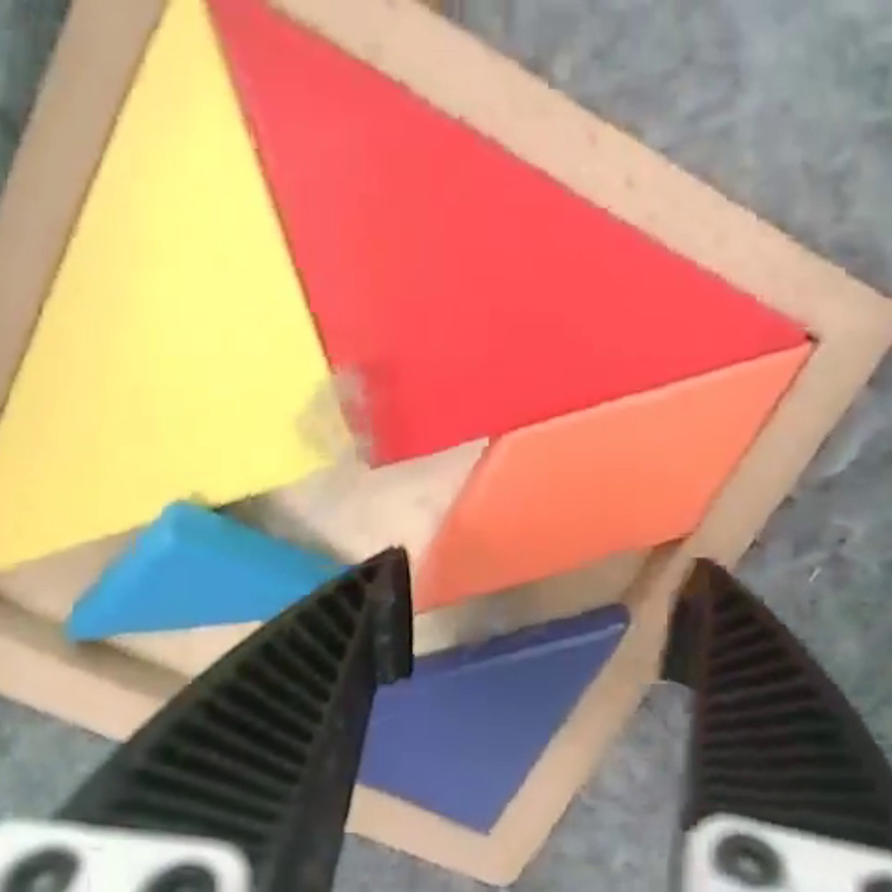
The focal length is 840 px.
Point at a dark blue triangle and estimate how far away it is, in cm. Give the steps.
Location: (478, 714)
Edge pixels: (431, 654), (553, 736)
Apparent size = √((553 - 431)² + (736 - 654)²) = 147 px
Real size ≈ 2.7 cm
Distance = focal length × real size / apparent size = 840 × 2.7 / 147 = 15.4 cm
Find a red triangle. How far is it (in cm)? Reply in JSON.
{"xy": [478, 261], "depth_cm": 12.9}
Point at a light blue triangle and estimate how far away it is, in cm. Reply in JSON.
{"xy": [190, 567], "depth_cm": 13.7}
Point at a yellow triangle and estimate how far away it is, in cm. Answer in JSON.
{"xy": [164, 355], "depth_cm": 13.1}
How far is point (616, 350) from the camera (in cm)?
13.4
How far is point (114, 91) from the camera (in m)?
0.119
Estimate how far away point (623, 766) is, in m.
0.167
